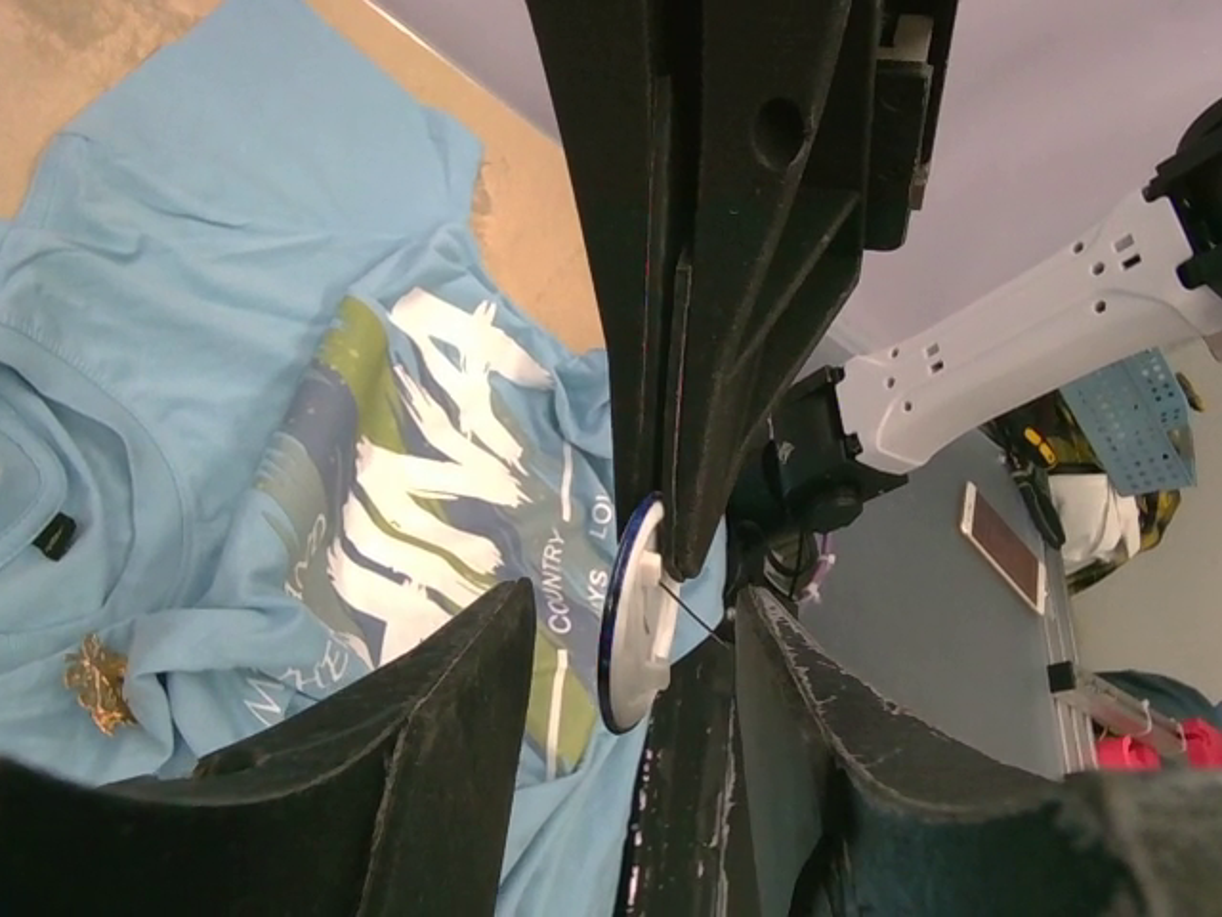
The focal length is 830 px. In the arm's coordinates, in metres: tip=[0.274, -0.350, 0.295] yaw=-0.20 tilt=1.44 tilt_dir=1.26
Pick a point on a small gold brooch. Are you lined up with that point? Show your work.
Small gold brooch: pixel (94, 677)
Going straight down, the gripper lands at: (634, 598)
Gap right in the picture ≈ -0.060 m
Gap up in the picture ≈ 0.034 m (as if seen from straight overhead; perspective puts the point's pixel below the landing spot)
Picture right, in the arm's axes = (cos(yaw), sin(yaw)) = (cos(-0.20), sin(-0.20)) = (0.980, -0.199)
Picture up, in the arm's axes = (-sin(yaw), cos(yaw)) = (0.199, 0.980)
Move = gap right × picture right + gap up × picture up = -0.060 × (0.980, -0.199) + 0.034 × (0.199, 0.980) = (-0.052, 0.045) m
New position = tip + move = (0.274, -0.350) + (-0.052, 0.045) = (0.222, -0.305) m
Distance to move = √((-0.052)² + 0.045²) = 0.069 m
Lined up (within 0.02 m)? 0.069 ≥ 0.02, so no
